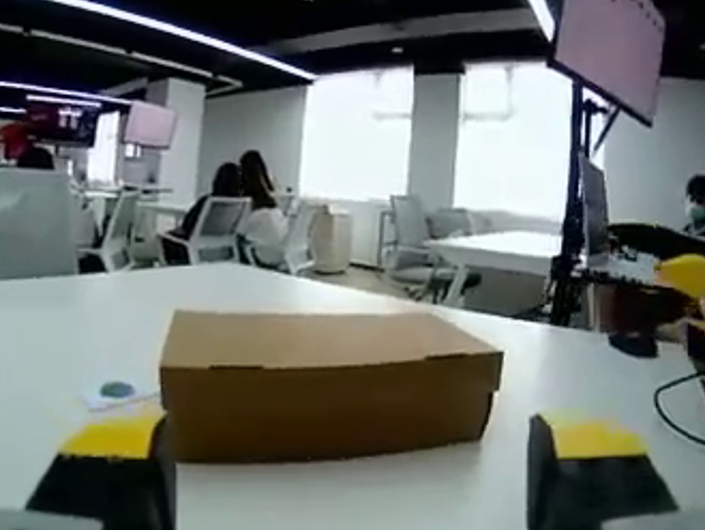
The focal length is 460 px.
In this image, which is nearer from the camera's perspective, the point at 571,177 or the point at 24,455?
the point at 24,455

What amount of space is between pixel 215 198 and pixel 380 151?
3.200 metres

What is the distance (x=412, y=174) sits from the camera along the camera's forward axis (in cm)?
546.8

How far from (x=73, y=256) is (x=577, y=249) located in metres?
1.261

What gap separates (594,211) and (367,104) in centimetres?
515.9

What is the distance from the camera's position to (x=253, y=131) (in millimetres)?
6039

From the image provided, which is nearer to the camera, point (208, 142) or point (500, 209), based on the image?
point (500, 209)

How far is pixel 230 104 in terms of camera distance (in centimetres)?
617.0

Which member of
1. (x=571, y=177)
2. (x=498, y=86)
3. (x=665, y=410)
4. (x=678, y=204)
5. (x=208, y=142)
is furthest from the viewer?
(x=208, y=142)

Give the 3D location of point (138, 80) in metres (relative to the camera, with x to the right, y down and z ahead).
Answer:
(-3.066, -2.577, 5.527)

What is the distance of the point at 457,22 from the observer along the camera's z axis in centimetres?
407.4

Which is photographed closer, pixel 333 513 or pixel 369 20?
pixel 333 513

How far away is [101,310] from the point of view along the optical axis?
27.13 inches

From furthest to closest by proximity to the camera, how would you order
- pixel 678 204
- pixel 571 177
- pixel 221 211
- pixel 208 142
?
pixel 208 142
pixel 678 204
pixel 221 211
pixel 571 177

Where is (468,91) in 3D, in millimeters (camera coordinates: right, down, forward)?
(1415, -2075, 5049)

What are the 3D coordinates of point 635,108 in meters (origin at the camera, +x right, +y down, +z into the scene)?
(0.781, -0.410, 1.007)

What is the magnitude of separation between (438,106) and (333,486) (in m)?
5.457

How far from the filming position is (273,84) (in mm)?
5962

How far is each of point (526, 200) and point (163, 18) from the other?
4404 mm

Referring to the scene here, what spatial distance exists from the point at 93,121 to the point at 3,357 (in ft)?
10.512

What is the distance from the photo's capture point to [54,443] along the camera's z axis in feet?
1.019

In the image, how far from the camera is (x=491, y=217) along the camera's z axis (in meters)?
4.933

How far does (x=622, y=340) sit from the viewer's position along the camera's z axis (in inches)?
27.75
